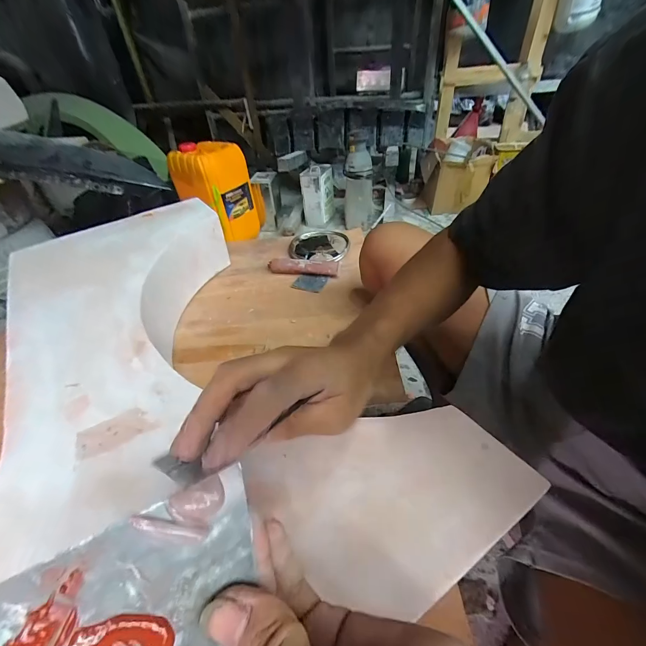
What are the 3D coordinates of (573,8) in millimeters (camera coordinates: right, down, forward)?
(989, -1242, 1257)

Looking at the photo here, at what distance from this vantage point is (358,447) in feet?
0.994

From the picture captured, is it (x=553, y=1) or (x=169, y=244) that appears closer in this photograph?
(x=169, y=244)

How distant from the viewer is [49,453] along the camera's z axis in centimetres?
32.3

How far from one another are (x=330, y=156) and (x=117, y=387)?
5.783 ft

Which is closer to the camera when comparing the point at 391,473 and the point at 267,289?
the point at 391,473

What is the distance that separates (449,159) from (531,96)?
0.671 metres

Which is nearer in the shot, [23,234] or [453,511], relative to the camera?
[453,511]

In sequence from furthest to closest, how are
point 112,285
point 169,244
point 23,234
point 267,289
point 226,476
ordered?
point 23,234
point 267,289
point 169,244
point 112,285
point 226,476

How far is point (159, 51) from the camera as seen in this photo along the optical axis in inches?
64.08

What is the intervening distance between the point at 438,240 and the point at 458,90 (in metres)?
1.774

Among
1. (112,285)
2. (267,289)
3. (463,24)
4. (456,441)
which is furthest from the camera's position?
(463,24)

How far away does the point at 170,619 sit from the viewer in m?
0.121

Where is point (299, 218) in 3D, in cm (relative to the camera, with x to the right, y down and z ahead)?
(-11.1, -49.4, 150.2)

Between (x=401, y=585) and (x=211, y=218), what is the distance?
2.333 feet

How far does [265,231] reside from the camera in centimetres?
152.2

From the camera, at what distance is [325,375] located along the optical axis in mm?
214

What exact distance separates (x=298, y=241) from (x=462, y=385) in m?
0.532

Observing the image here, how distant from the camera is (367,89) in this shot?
174.3 cm

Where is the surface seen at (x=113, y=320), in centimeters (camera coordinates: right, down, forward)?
(-30.5, -0.4, 46.4)

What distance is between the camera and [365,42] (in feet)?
5.784

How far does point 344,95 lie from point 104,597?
2.009 metres

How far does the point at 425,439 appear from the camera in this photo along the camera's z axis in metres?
0.306
